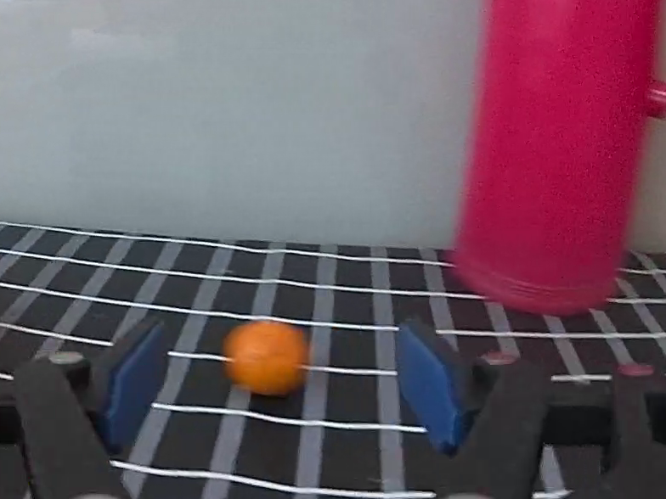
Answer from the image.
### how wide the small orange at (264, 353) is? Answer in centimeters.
4.0cm

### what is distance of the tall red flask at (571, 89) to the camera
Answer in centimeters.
36.1cm

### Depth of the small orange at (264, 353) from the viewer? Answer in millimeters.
303mm

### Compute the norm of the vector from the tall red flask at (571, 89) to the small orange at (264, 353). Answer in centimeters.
24.1cm

